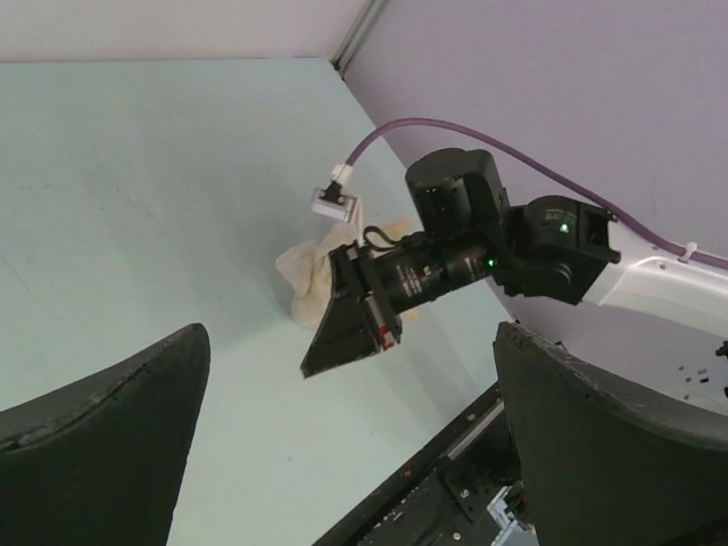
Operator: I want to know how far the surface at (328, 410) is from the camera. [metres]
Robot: The surface at (328, 410) appears at a camera distance of 0.609 metres.
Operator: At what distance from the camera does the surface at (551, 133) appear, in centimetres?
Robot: The surface at (551, 133) lies at roughly 81.6 centimetres from the camera.
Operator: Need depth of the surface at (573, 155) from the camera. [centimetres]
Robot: The camera sees the surface at (573, 155) at a depth of 80.3 centimetres.
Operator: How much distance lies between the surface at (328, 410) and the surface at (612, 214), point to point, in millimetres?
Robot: Straight-line distance, the surface at (328, 410) to the surface at (612, 214): 390 millimetres.
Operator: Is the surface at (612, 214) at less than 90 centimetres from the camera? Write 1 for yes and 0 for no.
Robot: 1
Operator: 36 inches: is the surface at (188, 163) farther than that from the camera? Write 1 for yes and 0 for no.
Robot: 0
